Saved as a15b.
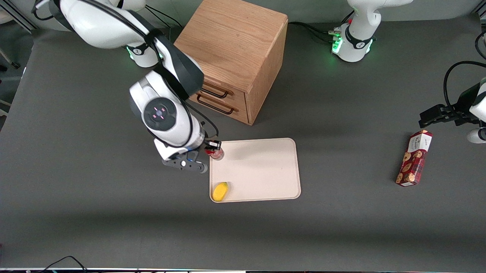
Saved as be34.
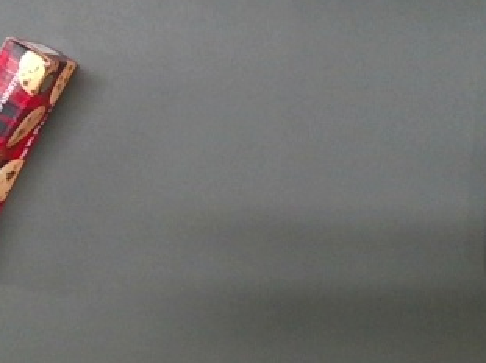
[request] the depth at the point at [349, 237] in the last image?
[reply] 573 mm
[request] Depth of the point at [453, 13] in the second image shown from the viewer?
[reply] 550 mm
